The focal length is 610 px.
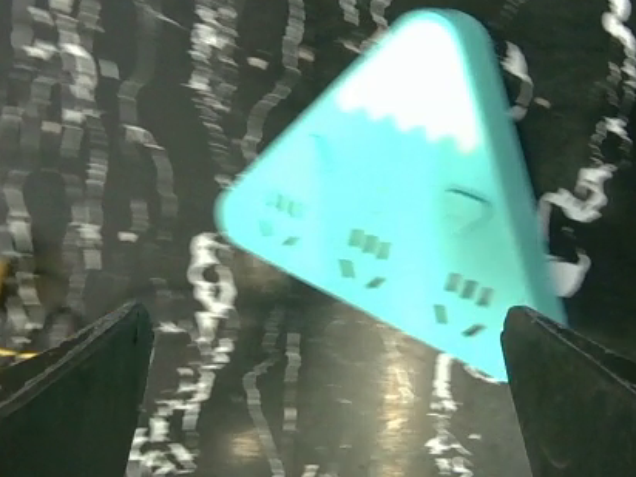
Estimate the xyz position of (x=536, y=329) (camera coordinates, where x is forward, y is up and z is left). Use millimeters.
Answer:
(124, -19, -45)

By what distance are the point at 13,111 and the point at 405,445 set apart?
0.32m

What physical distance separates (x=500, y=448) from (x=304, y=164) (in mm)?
143

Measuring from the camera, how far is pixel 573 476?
0.10 meters

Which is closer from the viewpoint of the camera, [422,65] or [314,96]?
[422,65]

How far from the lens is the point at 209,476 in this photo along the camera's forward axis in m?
0.33

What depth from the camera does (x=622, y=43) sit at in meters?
0.22

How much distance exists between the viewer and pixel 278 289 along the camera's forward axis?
29.9 centimetres

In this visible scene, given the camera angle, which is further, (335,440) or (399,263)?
(335,440)

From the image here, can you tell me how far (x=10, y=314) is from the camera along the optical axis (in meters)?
0.41

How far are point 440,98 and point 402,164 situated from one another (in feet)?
0.09

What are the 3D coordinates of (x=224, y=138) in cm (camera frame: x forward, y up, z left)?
(31.0, 5.1, 4.7)

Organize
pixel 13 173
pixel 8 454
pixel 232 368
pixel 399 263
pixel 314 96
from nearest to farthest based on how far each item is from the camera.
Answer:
pixel 8 454 → pixel 399 263 → pixel 314 96 → pixel 232 368 → pixel 13 173

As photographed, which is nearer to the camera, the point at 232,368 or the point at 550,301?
the point at 550,301

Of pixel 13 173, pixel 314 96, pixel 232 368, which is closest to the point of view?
pixel 314 96

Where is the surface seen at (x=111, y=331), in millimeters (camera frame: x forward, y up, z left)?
(125, -19, 42)

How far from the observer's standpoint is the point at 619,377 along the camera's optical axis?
0.308 ft

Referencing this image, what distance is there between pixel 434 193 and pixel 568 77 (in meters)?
0.07

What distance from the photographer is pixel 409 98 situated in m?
0.21

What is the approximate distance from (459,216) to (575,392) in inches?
4.46

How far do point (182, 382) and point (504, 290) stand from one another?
7.74 inches

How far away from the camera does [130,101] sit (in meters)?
0.34

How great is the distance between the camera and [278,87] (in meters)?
0.29
